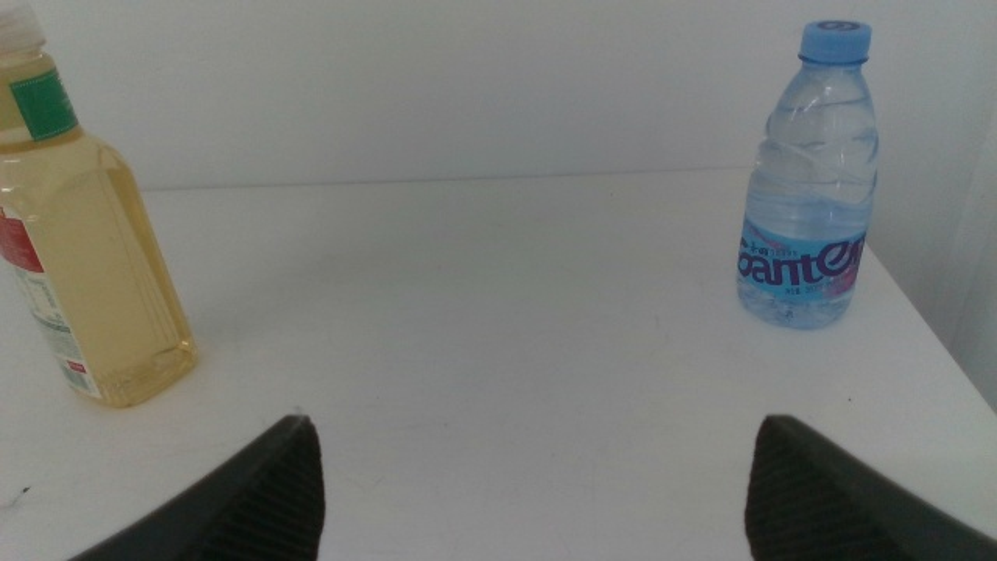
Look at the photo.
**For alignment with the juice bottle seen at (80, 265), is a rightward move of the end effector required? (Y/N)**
N.

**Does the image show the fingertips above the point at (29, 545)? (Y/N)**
Y.

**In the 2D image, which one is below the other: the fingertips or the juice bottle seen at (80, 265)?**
The fingertips.

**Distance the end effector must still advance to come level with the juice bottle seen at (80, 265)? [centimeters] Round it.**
22 centimeters.

